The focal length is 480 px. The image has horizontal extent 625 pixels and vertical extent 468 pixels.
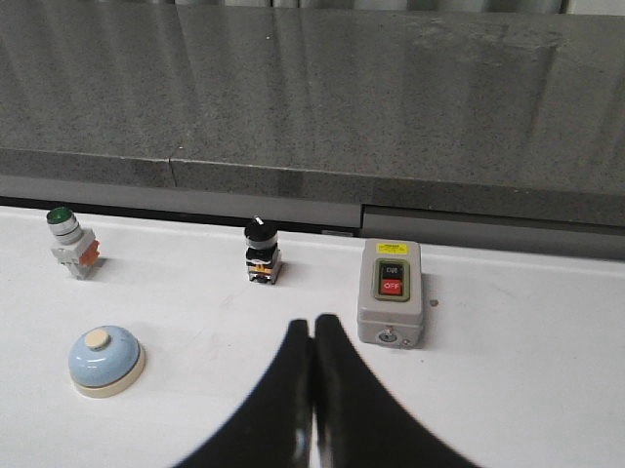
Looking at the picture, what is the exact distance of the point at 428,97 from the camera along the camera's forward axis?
0.660 metres

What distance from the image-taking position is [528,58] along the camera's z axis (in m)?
0.762

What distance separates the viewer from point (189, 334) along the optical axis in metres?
0.475

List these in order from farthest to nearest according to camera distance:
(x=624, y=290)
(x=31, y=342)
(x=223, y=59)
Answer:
(x=223, y=59)
(x=624, y=290)
(x=31, y=342)

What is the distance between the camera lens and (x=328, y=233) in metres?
0.592

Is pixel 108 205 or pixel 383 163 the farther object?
pixel 108 205

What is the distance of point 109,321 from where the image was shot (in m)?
0.490

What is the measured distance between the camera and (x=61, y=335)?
0.476 metres

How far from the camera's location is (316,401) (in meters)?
0.088

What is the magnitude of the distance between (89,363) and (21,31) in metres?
0.768

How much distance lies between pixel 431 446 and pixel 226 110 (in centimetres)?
61.7

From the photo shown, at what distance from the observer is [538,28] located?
87.7 cm

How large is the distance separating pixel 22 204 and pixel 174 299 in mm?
299

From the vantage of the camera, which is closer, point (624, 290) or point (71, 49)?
point (624, 290)

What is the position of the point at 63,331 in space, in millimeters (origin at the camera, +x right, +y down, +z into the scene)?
(-243, 108, 479)

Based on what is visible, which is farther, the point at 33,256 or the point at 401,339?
the point at 33,256

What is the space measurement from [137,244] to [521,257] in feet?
1.472

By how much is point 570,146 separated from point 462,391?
31.2 centimetres

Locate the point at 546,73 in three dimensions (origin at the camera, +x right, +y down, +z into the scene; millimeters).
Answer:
(349, -220, 715)

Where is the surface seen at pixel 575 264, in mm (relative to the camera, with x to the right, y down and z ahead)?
(295, 47, 537)

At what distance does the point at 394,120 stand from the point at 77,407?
0.463 metres

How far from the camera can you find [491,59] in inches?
29.97

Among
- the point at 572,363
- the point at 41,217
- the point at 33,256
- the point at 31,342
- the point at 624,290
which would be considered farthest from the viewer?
the point at 41,217
